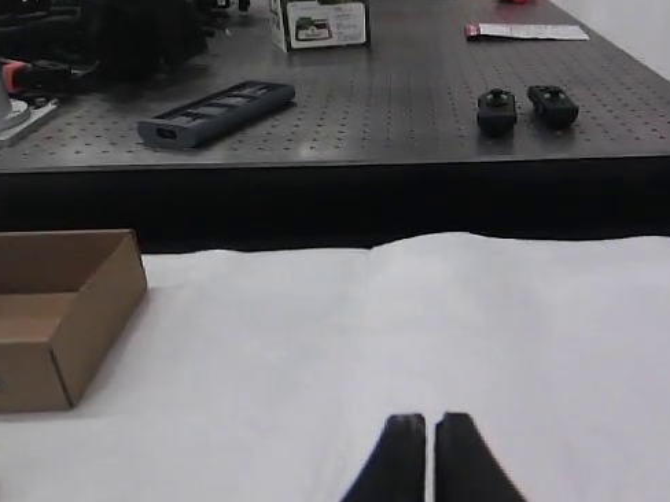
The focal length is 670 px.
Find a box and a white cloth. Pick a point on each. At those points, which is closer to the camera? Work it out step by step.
Box: pixel (317, 13), depth ≈ 104.6 cm
White cloth: pixel (665, 390), depth ≈ 39.0 cm
Depths: 39.0 < 104.6
Closer: white cloth
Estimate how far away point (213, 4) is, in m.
1.356
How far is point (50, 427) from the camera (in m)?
0.376
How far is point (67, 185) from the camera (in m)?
0.616
